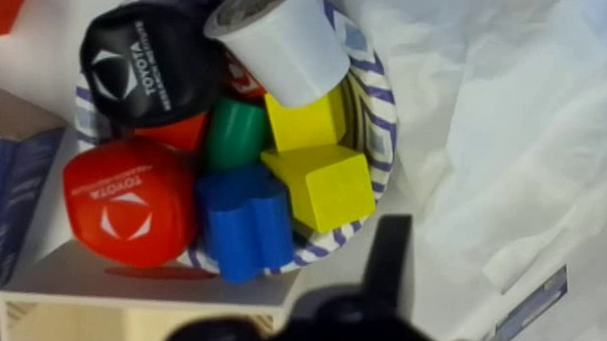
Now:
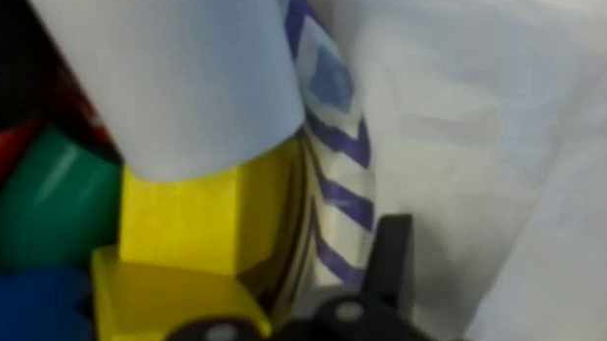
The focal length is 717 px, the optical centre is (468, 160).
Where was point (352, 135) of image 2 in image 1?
[372, 61]
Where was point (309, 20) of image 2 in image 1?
[336, 12]
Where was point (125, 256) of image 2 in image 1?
[280, 149]
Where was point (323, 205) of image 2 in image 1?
[367, 98]
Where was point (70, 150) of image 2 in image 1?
[235, 105]
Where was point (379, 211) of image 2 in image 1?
[394, 94]
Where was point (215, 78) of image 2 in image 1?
[311, 55]
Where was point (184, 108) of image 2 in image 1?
[302, 72]
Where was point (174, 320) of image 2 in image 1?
[322, 164]
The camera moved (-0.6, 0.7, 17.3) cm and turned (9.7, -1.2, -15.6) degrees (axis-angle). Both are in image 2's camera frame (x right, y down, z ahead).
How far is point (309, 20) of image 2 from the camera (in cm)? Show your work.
Same point in image 1: (336, 12)
Lens distortion: small
Without the rotation = (336, 12) rotated by (-9.7, 1.2, 15.6) degrees = (381, 107)
Disparity in y = 107 - 20 = 87 px
Pixels from centre = 107 - 160 = -53 px
Depth = (focal length · move down - pixels from centre · move ahead) / disparity = (717 · 0.7 - (-53) · 17.3) / 87 = (501.9 - (-916.9)) / 87 = 1418.8 / 87 = 16.3 cm
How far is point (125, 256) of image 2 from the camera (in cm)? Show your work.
Same point in image 1: (280, 149)
Lens distortion: small
Without the rotation = (280, 149) rotated by (-9.7, 1.2, 15.6) degrees = (288, 221)
Disparity in x = 288 - 125 = 163 px
Pixels from centre = 288 - 468 = -180 px
Depth = (focal length · move right - pixels from centre · move ahead) / disparity = (717 · (-0.6) - (-180) · 17.3) / 163 = (-430.2 - (-3114)) / 163 = 2683.8 / 163 = 16.5 cm
